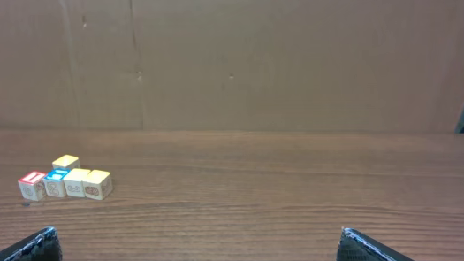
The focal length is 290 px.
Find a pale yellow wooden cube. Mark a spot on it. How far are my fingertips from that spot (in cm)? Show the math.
Where the fingertips would meet: at (196, 244), depth ≈ 9.5 cm
Pale yellow wooden cube: at (98, 187), depth ≈ 41.0 cm
Forward = object depth - fingertip depth = 41.0 - 9.5 = 31.5 cm
Right of the fingertips ≈ -14.1 cm
Down from the fingertips ≈ 3.4 cm
Distance = √(forward² + right² + down²) = √(31.5² + (-14.1)² + 3.4²) = 34.7 cm
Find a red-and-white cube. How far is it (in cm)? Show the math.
Pixel: (32, 185)
Edge pixels: (31, 199), (32, 171)
Span in the image = √((32 - 31)² + (199 - 171)²) = 28 px
Actual span ≈ 4.2 cm
Depth = focal length · actual span / span in the image = 290 · 4.2 / 28 = 43.5 cm
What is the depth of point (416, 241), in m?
0.331
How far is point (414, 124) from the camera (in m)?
0.600
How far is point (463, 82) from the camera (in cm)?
55.8
